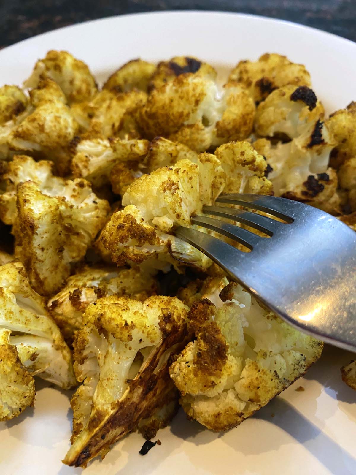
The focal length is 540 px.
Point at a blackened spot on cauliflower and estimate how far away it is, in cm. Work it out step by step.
Position in the image: (186, 68)
Endpoints: (170, 68), (200, 64)
Size in pixels = sqrt((200 - 170)**2 + (68 - 64)**2) = 30 px
Physical size ~ 1.3 cm
Distance from the camera = focal length * physical size / size in pixels = 540 * 1.3 / 30 = 23.4 cm
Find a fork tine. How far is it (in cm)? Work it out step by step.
Position in the image: (245, 218)
Endpoints: (203, 207), (284, 225)
Size in pixels = sqrt((284 - 203)**2 + (225 - 207)**2) = 83 px
Physical size ~ 2.3 cm
Distance from the camera = focal length * physical size / size in pixels = 540 * 2.3 / 83 = 15.0 cm
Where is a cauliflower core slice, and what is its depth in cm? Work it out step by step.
Position in the image: (121, 369)
Endpoints: (79, 465), (154, 297)
Size in pixels = sqrt((154 - 79)**2 + (465 - 297)**2) = 184 px
Physical size ~ 4.9 cm
Distance from the camera = focal length * physical size / size in pixels = 540 * 4.9 / 184 = 14.4 cm
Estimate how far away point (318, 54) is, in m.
0.221
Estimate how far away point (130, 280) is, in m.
0.164
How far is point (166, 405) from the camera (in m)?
0.153
